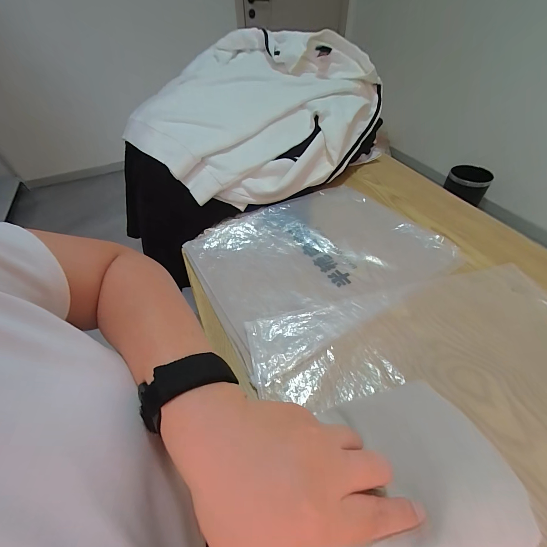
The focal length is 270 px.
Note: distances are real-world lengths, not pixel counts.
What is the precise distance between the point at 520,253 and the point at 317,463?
0.533 m

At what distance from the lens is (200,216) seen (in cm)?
54.3

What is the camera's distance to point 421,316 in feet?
1.281

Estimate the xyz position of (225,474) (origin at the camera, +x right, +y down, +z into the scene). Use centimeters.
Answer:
(-2.7, 11.3, 15.2)

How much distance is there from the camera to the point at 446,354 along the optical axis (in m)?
0.354

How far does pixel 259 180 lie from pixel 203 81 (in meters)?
0.288

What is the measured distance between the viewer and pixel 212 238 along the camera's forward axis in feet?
1.643

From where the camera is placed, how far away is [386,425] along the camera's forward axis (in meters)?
0.215

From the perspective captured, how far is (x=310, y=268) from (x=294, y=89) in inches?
18.98

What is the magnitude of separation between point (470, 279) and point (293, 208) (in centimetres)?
32.9

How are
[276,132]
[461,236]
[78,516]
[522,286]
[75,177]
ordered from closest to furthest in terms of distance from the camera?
[78,516] → [522,286] → [461,236] → [276,132] → [75,177]

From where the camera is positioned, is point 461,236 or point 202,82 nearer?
point 461,236

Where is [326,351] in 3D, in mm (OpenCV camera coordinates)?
(69, 102, 355)

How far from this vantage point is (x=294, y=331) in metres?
0.375

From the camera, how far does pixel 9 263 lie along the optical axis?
0.631 ft

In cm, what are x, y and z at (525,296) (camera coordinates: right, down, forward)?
(37.5, 3.4, 40.5)

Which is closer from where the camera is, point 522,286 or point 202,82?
point 522,286

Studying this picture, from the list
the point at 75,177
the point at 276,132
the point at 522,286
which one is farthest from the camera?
the point at 75,177

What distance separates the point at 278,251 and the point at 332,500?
379 mm

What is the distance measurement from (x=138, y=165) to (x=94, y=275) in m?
0.502

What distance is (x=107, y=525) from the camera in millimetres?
153

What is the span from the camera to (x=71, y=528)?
13.9 centimetres

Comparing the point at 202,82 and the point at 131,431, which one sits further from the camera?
the point at 202,82
